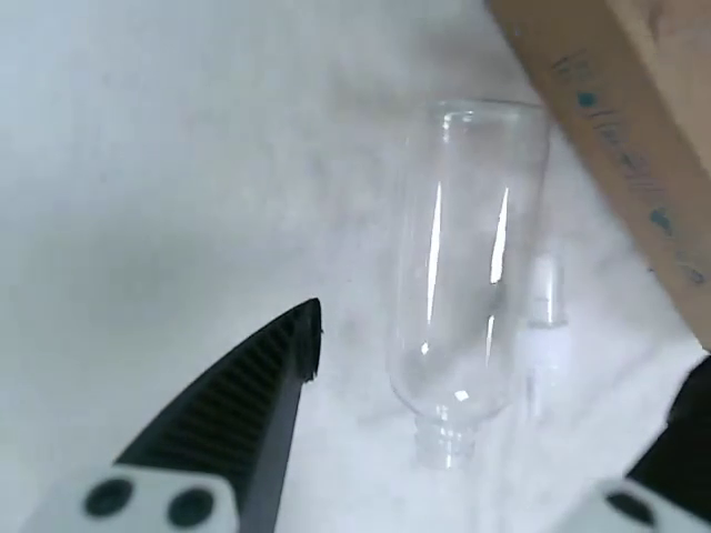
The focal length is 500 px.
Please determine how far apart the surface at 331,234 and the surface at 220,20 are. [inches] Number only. 3.0
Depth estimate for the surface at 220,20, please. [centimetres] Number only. 16.1
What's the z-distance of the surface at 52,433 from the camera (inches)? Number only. 6.9
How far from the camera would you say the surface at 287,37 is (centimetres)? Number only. 16.2
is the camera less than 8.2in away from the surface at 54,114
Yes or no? Yes.
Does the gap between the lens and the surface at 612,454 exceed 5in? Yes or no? Yes.
